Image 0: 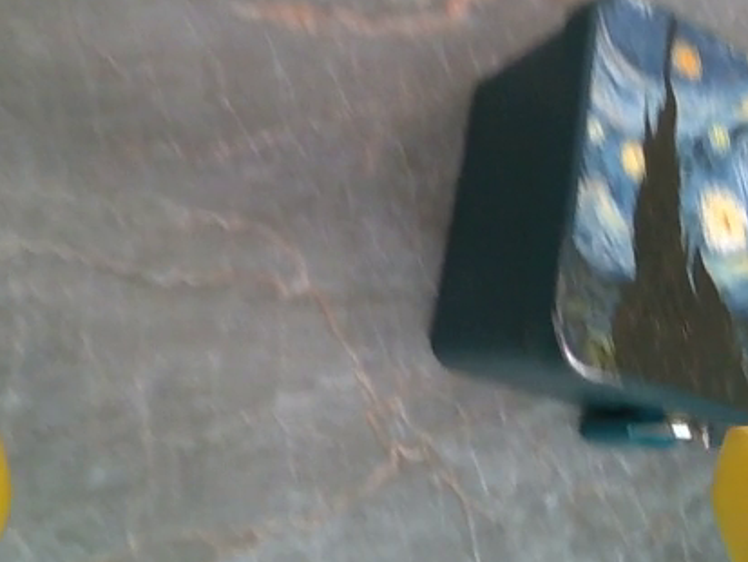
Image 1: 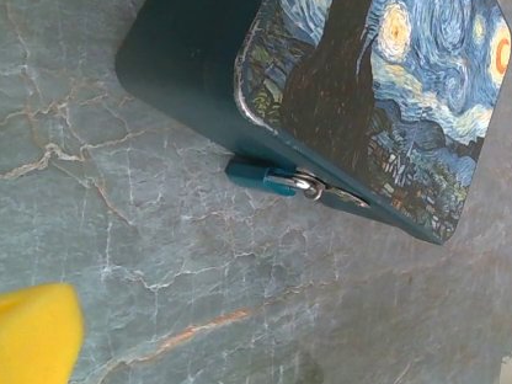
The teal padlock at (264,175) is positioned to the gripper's left.
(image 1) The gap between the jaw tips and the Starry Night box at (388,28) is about 4.6 inches.
